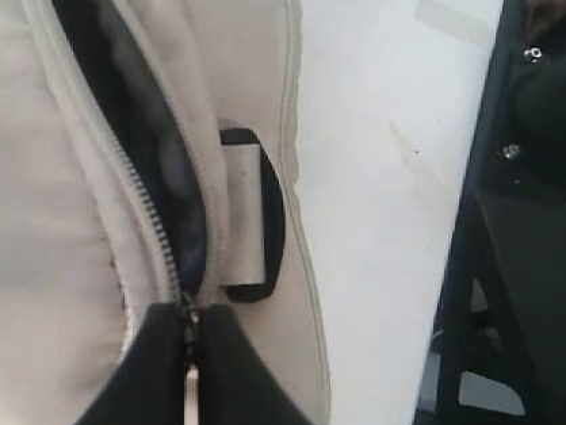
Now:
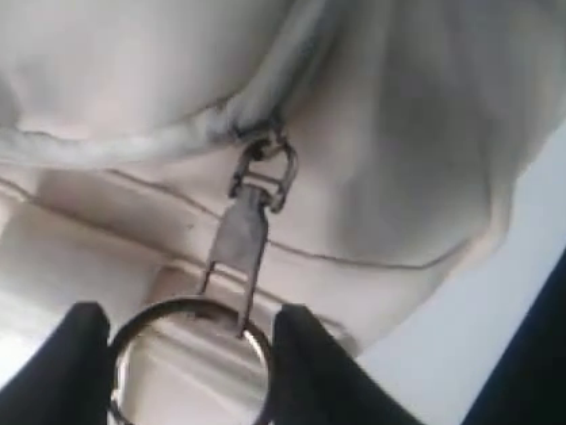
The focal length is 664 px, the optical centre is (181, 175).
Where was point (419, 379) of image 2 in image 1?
out of view
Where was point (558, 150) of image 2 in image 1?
[373, 359]
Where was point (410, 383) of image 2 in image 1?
out of view
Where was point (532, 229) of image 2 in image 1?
out of view
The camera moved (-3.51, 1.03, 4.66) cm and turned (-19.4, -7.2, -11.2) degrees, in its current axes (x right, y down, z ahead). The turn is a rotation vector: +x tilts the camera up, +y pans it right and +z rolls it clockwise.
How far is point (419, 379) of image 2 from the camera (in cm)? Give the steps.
In image 1: out of view, so can't triangulate
Estimated depth ~ 29.3 cm
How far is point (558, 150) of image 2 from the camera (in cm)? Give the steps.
In image 1: (373, 359)
Lens distortion: small
Corrected for the turn = (373, 359) rotated by (19.4, 7.2, 11.2) degrees = (438, 175)
Disparity in x = 438 - 558 = -120 px
Pixels from centre = 438 - 181 = 257 px
Depth = (focal length * move right - pixels from centre * move ahead) / disparity = (664 * (-3.51) - 257 * 4.66) / (-120) = (-2330.64 - 1197.62) / (-120) = -3528.26 / (-120) = 29.4 cm
